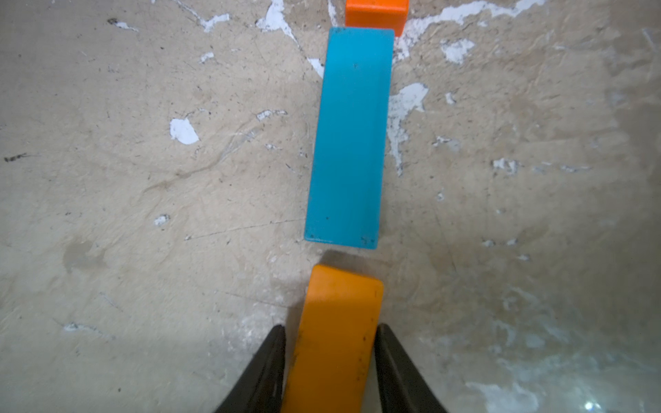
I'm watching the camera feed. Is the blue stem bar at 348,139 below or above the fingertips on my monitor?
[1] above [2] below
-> 1
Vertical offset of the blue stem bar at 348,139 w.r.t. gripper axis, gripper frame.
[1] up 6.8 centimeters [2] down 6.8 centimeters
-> 1
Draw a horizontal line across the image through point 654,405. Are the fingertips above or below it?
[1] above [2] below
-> 1
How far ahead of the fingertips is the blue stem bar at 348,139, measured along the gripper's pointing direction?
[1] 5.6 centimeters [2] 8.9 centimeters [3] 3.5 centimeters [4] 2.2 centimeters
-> 3
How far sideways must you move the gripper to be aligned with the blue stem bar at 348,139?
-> right 0.8 centimeters
